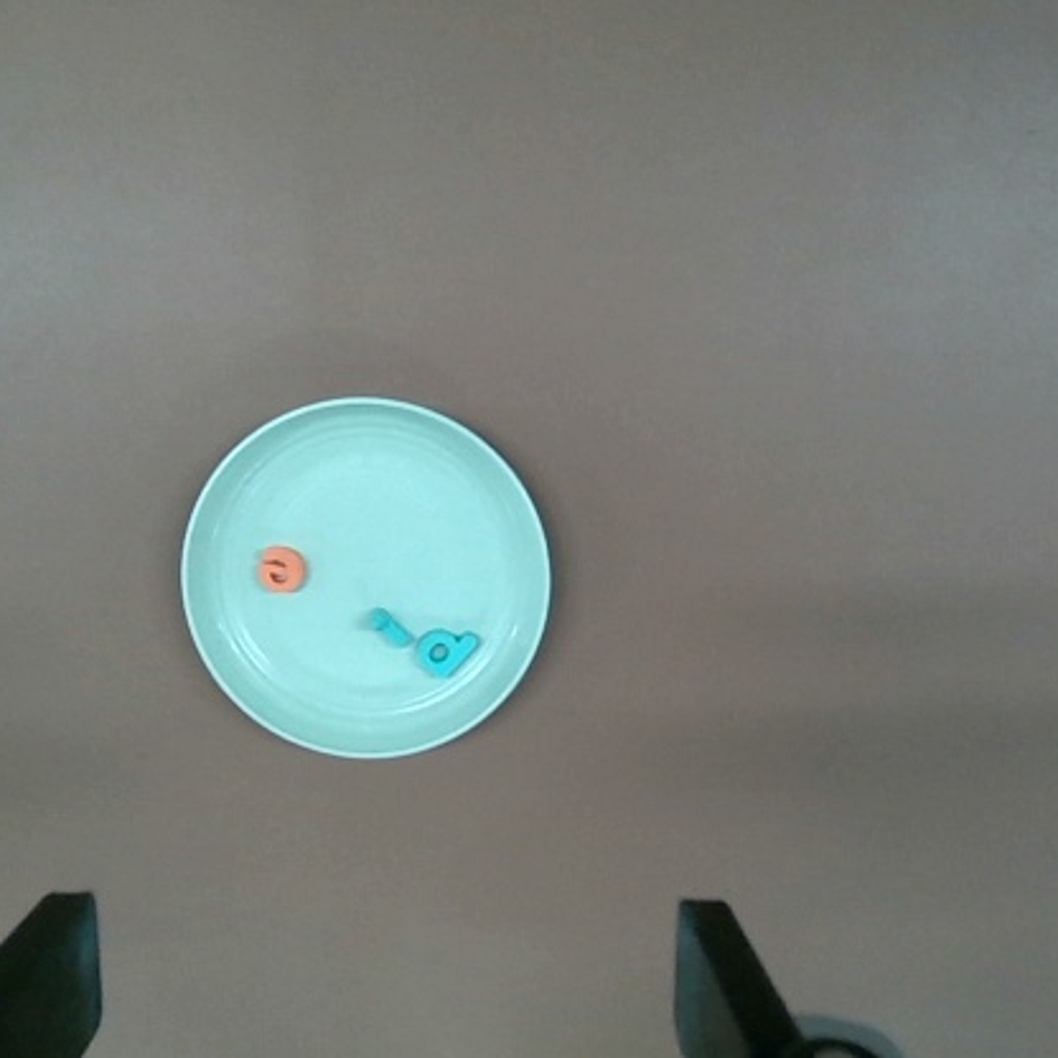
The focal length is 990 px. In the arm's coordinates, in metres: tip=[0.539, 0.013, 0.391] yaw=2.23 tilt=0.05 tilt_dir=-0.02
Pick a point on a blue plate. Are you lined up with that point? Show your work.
Blue plate: at (413, 527)
Where the gripper would land: (457, 562)
Offset right in the picture ≈ -0.025 m
Offset up in the picture ≈ 0.019 m
Picture right, in the arm's axes = (cos(yaw), sin(yaw)) = (cos(2.23), sin(2.23)) = (-0.612, 0.790)
Picture up, in the arm's axes = (-sin(yaw), cos(yaw)) = (-0.790, -0.612)
Move = offset right × picture right + offset up × picture up = -0.025 × (-0.612, 0.790) + 0.019 × (-0.790, -0.612) = (0.000, -0.031) m
Goal = tip + move = (0.539, 0.013) + (0.000, -0.031) = (0.539, -0.018) m
Length of the move = √(0.000² + (-0.031)²) = 0.031 m
Lined up (within 0.02 m)? 0.031 ≥ 0.02, so no
